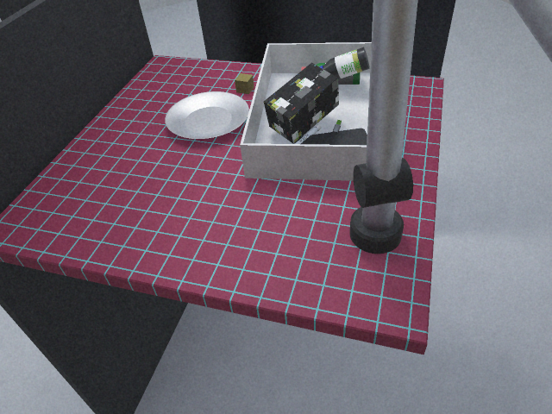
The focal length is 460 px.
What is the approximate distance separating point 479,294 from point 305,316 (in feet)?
4.10

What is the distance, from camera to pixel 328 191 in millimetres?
794

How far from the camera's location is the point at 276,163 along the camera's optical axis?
801mm

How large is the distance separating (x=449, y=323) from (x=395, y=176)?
3.778 feet

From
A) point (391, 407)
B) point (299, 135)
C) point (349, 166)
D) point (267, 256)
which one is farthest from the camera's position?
point (391, 407)

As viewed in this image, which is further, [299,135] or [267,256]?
[299,135]

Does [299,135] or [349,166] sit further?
[299,135]

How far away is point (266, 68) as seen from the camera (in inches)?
40.22

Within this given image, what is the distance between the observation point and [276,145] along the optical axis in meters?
0.77

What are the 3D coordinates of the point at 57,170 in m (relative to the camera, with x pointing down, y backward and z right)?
(-0.071, -0.887, -0.423)

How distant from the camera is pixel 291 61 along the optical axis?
1.07 m

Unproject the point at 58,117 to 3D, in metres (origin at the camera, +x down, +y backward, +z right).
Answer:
(-0.180, -0.925, -0.439)

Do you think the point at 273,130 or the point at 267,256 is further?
the point at 273,130

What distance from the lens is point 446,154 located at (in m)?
2.21

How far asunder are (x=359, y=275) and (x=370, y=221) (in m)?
0.08

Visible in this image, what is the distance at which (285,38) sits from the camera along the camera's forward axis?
1.42 metres

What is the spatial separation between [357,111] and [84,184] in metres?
0.56

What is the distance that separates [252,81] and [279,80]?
0.219 feet

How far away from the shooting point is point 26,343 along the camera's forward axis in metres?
1.63

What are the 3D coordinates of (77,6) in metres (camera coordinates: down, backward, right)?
(-0.406, -0.929, -0.403)

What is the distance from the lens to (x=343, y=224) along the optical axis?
737mm

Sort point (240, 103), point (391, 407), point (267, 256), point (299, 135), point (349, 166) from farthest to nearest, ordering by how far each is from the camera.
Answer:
point (391, 407) → point (240, 103) → point (299, 135) → point (349, 166) → point (267, 256)

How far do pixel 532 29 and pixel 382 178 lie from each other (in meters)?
0.31
